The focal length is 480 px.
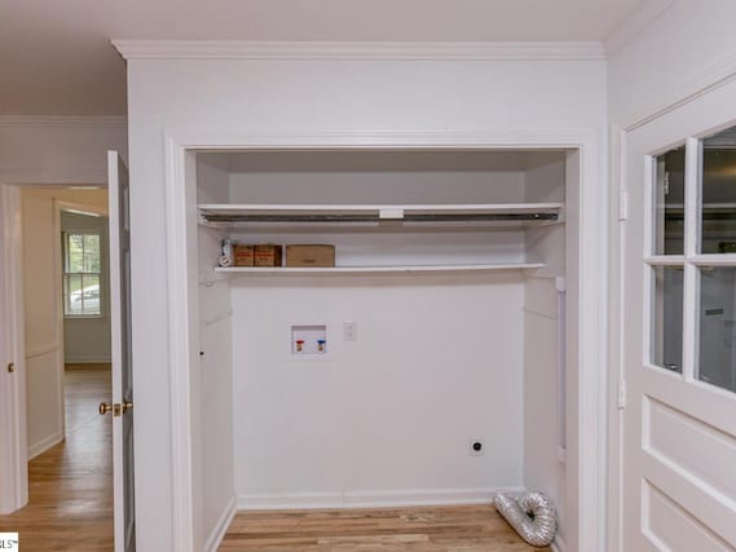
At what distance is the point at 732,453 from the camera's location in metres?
1.38

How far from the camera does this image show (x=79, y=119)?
3117mm

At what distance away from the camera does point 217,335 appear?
2.69m

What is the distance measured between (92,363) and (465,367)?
7.00m

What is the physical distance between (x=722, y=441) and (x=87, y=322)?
8.54 meters

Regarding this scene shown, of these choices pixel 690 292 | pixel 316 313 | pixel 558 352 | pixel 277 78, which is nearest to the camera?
pixel 690 292

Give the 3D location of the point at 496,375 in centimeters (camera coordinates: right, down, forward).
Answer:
(81, 63, 305)

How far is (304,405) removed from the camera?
120 inches

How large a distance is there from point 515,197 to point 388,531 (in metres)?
2.12

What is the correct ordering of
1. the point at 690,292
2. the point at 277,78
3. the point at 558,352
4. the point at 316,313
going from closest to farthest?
the point at 690,292, the point at 277,78, the point at 558,352, the point at 316,313

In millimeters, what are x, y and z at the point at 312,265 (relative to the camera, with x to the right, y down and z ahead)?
(-313, -59, 2736)

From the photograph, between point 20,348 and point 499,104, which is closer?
point 499,104

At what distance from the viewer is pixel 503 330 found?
3029 mm

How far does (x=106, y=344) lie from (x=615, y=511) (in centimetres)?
790

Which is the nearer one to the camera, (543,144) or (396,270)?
(543,144)

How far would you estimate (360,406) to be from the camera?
305 cm

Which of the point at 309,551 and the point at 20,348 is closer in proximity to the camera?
the point at 309,551

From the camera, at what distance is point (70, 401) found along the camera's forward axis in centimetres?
584

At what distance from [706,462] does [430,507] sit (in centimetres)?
188

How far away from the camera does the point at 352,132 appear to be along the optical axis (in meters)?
2.06

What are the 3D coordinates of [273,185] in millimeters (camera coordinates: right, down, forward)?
(-581, -559, 2994)

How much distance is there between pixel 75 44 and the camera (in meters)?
2.04

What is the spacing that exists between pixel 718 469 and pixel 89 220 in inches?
339
